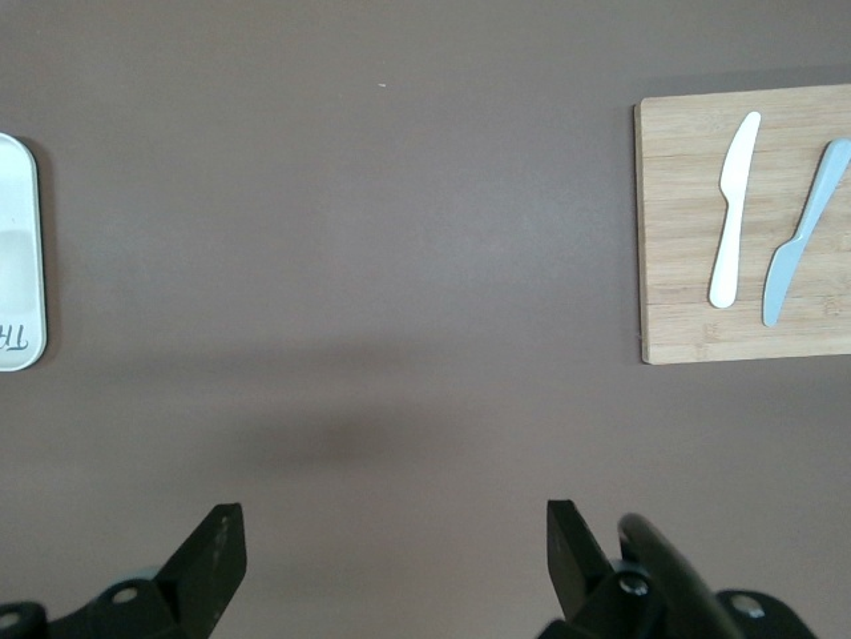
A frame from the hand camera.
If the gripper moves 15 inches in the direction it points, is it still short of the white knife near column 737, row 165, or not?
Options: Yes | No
No

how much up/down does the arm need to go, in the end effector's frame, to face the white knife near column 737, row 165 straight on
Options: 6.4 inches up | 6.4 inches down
6.4 inches up

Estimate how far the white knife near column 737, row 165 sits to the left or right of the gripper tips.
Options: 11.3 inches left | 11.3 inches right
11.3 inches right

